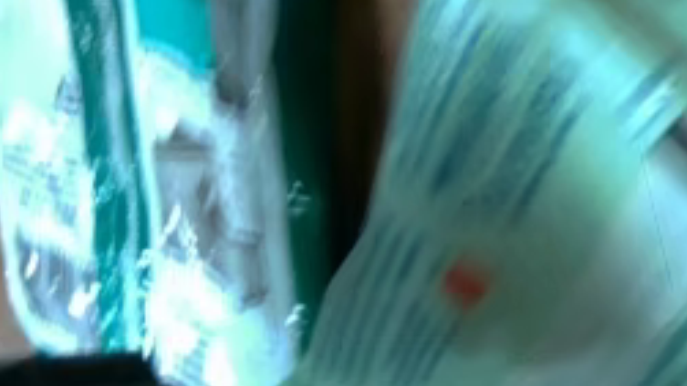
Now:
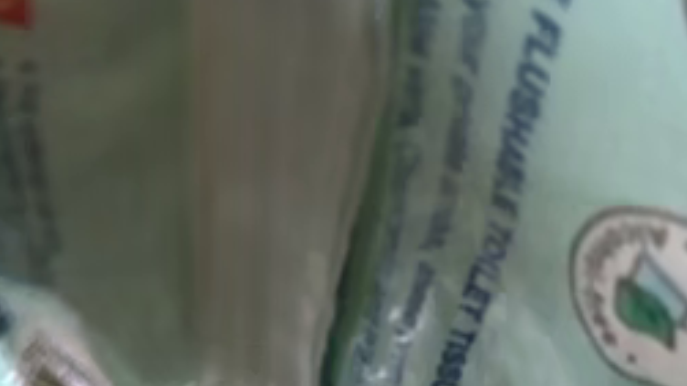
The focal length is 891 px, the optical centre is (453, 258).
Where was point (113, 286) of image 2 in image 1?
out of view
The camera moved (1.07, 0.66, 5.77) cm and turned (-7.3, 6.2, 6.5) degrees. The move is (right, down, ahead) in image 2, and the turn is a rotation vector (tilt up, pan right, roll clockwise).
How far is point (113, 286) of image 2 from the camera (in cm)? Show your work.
In image 1: out of view, so can't triangulate
Depth ~ 7.9 cm
